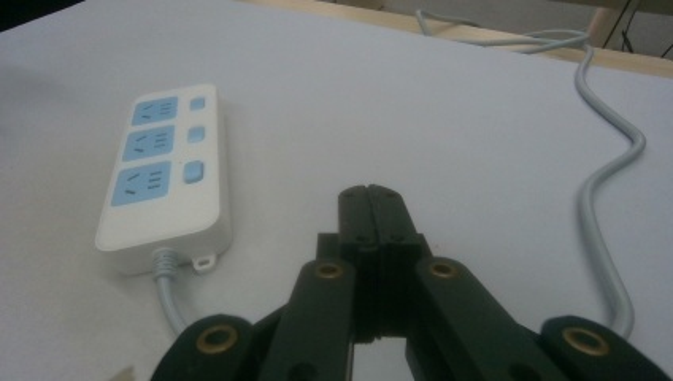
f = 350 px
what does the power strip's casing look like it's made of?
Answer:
hard plastic
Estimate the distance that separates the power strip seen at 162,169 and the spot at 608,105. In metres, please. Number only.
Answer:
0.373
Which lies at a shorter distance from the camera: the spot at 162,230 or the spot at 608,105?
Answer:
spot at 162,230
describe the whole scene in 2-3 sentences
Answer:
A dark gripper with brass-coloured rings at its joints reaches in from the bottom over a light grey-white surface. A white power strip with three blue socket panels and three blue buttons lies to the left, its cord running down toward the gripper. A grey cable curves along the right side and over the wooden-looking edge at the back.
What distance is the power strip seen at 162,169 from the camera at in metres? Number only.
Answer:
0.229
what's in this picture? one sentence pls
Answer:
A closed black gripper points over a pale tabletop with a white and blue power strip on the left and a grey cable snaking down the right.
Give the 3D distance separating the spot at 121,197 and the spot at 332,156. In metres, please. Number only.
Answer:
0.148
